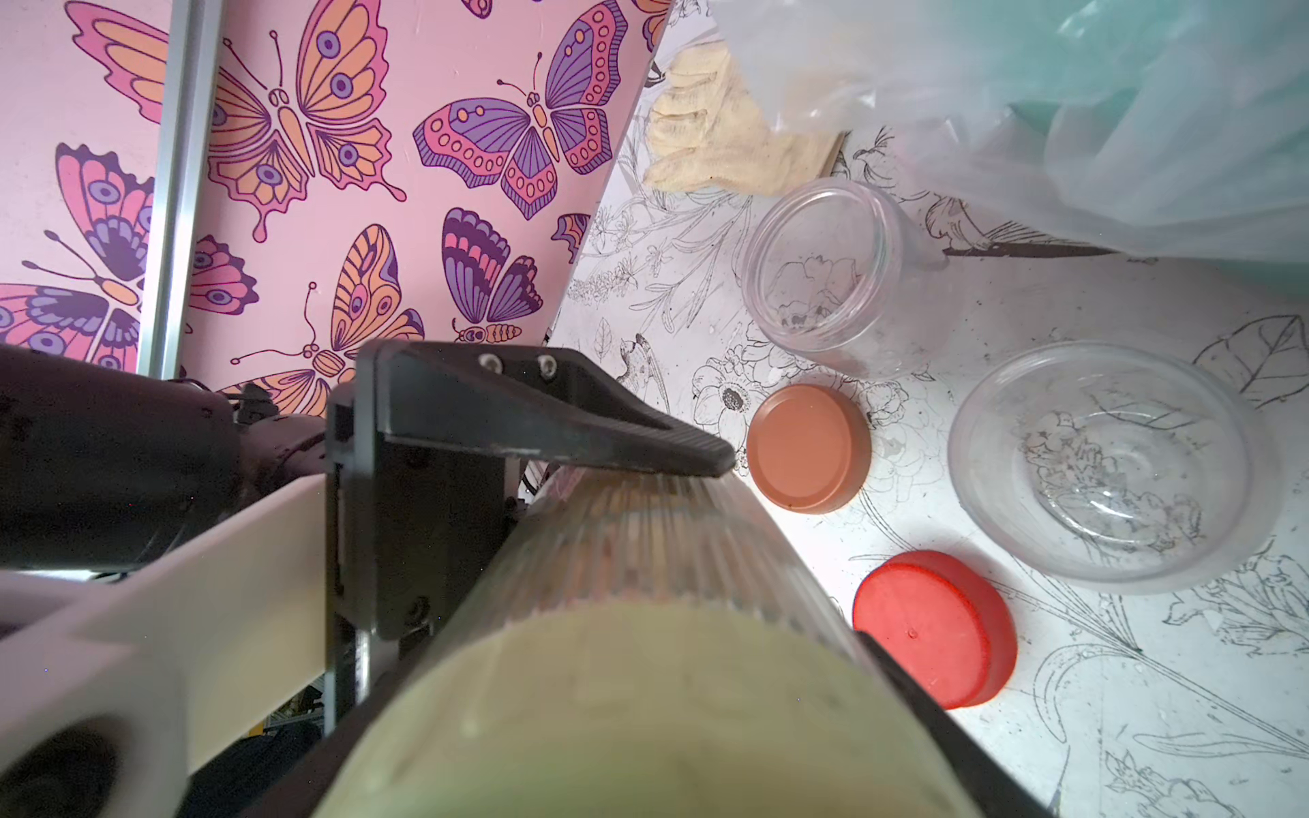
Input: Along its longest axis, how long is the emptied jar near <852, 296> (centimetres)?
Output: Best guess, 12.8 cm.
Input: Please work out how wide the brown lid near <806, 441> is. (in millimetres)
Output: Roughly 83 mm.
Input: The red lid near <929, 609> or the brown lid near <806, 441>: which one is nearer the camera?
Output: Looks like the red lid.
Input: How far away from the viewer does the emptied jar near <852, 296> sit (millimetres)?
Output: Close to 208 mm.
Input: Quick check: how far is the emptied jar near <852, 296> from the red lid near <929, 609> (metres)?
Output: About 0.152 m, straight-line.
